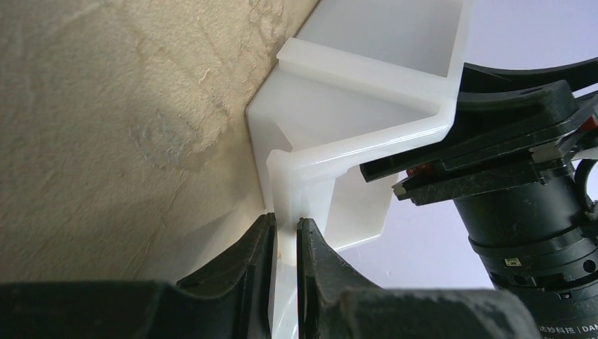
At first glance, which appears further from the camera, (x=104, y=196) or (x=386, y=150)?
(x=386, y=150)

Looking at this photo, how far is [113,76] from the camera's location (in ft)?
0.20

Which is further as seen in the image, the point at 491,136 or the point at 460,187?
the point at 460,187

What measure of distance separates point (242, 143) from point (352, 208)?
0.11 m

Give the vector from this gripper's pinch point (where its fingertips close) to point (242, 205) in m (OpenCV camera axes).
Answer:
(-0.025, -0.006, 0.013)

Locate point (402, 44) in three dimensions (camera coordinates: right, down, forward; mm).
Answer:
(46, -59, 140)

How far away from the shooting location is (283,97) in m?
0.13

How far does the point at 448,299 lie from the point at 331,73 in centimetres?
11.1

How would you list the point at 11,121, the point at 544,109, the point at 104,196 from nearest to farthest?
1. the point at 11,121
2. the point at 104,196
3. the point at 544,109

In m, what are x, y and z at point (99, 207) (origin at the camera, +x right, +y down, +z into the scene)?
(-0.047, 0.008, 0.069)

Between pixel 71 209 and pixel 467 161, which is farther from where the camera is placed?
pixel 467 161

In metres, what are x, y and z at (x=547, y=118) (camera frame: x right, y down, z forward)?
(0.088, -0.019, 0.108)

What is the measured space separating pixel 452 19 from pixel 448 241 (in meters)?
0.52

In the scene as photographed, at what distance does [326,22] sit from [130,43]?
11.5 centimetres

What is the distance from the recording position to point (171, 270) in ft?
0.36

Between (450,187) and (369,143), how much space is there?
2.73 inches

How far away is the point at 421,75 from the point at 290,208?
76mm

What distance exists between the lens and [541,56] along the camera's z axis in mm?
520

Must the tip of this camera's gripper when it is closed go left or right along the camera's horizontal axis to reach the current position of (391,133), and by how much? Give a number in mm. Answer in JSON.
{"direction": "right", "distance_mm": 40}

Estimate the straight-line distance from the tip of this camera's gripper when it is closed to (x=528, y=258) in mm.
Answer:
121

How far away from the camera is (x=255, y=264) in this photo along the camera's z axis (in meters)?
0.08

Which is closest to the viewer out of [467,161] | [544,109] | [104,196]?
[104,196]

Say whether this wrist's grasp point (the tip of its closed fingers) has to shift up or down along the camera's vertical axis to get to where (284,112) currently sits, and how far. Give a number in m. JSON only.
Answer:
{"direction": "up", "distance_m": 0.049}

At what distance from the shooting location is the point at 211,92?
98mm

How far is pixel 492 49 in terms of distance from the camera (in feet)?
1.76

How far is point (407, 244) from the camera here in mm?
598

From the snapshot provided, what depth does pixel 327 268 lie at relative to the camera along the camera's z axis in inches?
3.20
